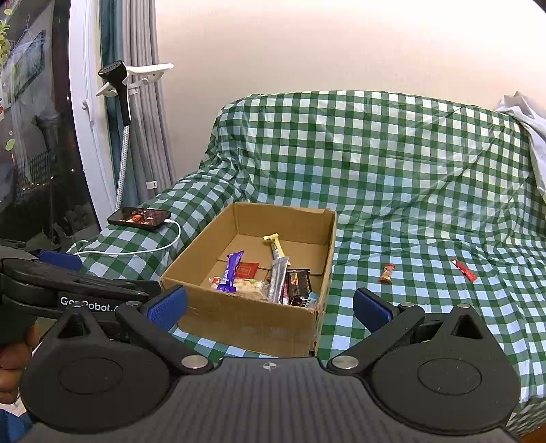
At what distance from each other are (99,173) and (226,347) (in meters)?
1.086

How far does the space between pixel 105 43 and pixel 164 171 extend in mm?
712

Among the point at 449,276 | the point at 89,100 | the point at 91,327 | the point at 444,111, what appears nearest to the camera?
the point at 91,327

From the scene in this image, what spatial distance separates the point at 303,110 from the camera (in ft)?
2.583

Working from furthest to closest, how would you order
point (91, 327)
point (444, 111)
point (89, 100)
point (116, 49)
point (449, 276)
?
point (89, 100), point (116, 49), point (444, 111), point (449, 276), point (91, 327)

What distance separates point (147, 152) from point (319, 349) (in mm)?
1032

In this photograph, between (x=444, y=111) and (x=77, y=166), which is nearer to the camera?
(x=444, y=111)

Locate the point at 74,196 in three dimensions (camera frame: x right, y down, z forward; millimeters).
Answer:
(-1021, -165, 1030)

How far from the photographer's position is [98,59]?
2.476ft

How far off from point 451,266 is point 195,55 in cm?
126.5

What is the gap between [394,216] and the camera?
737 millimetres

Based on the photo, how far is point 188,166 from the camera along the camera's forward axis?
1.211 m

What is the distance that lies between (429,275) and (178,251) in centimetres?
62.1

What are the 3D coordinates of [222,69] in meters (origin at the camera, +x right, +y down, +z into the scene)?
(-0.205, -0.677, 0.923)

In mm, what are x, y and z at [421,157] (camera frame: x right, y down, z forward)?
(486, -227, 699)

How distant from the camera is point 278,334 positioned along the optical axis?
0.382 metres

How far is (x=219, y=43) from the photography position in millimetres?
867

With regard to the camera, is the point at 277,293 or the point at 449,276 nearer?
the point at 277,293

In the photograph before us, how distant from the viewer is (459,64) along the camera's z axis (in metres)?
0.623

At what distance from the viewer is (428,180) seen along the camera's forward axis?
2.276 ft

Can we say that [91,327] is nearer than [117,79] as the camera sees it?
Yes

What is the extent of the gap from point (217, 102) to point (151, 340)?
3.690 ft

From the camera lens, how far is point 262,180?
0.874 m
